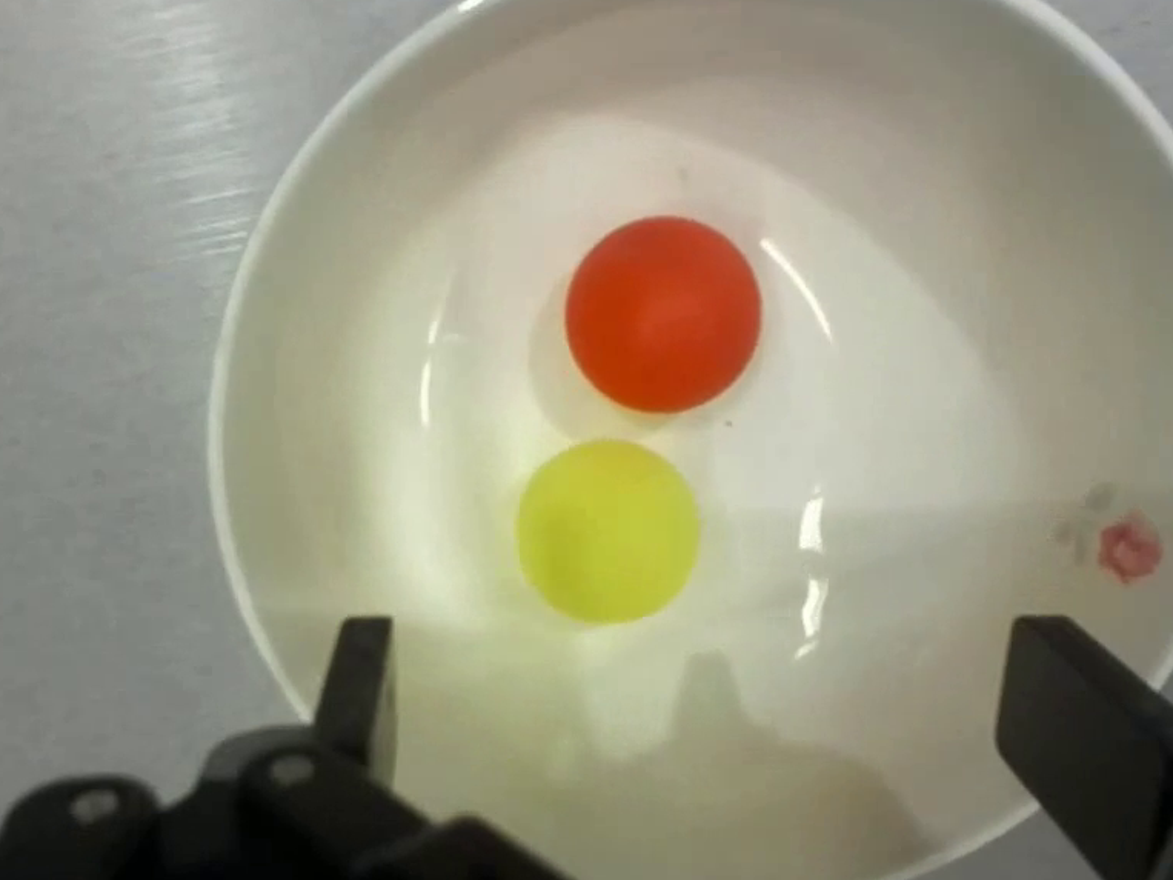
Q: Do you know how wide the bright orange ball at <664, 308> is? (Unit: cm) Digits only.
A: 3.9
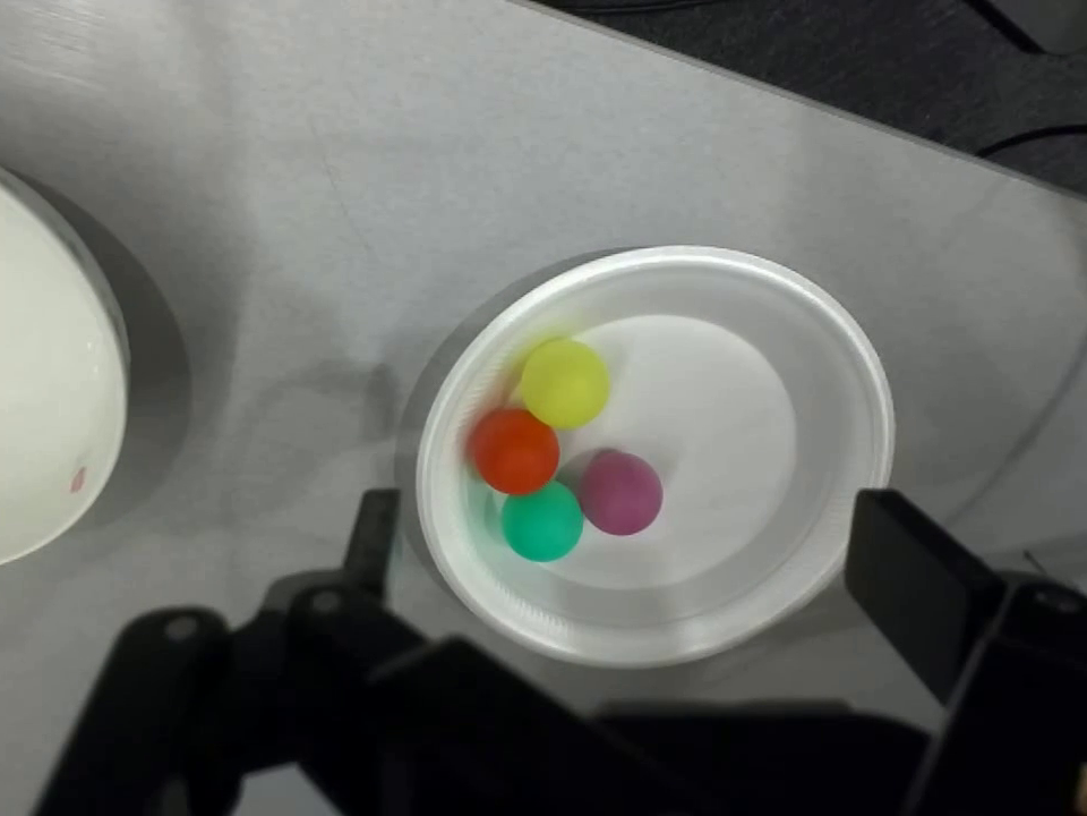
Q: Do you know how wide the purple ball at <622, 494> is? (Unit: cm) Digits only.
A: 3.9
